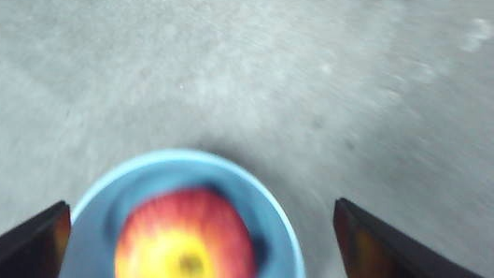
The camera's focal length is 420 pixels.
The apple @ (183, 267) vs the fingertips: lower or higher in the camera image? lower
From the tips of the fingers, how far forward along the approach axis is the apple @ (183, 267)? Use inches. 2.1
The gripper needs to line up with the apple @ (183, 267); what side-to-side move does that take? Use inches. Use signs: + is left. 0.4
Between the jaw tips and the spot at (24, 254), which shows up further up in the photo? the jaw tips
